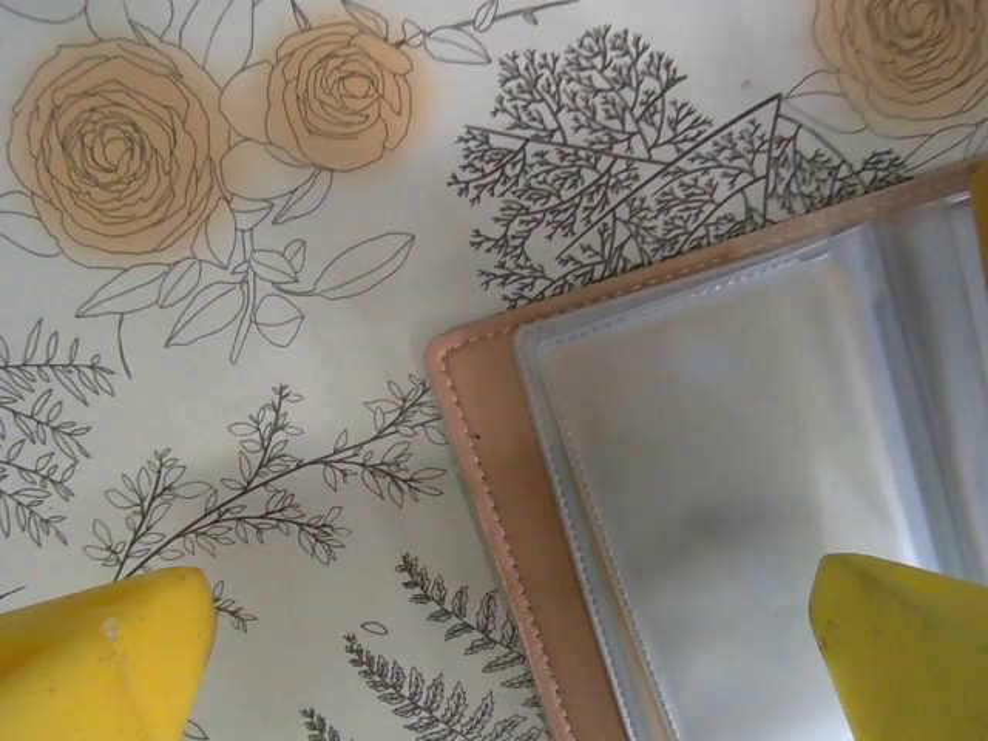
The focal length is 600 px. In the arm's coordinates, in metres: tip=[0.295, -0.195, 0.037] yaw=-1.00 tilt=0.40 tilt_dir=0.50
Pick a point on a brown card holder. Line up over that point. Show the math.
Brown card holder: pixel (479, 385)
Going straight down, the gripper lands at: (506, 549)
Error right in the picture ≈ -0.005 m
Error up in the picture ≈ 0.031 m
Picture right, in the arm's axes = (cos(yaw), sin(yaw)) = (cos(-1.00), sin(-1.00)) = (0.540, -0.841)
Picture up, in the arm's axes = (-sin(yaw), cos(yaw)) = (0.841, 0.540)
Move = error right · picture right + error up · picture up = -0.005 · (0.540, -0.841) + 0.031 · (0.841, 0.540) = (0.023, 0.021) m
New position = tip + move = (0.295, -0.195) + (0.023, 0.021) = (0.318, -0.174) m
Length of the move = √(0.023² + 0.021²) = 0.031 m
Lined up before the move (within 0.02 m)? 0.031 ≥ 0.02, so no
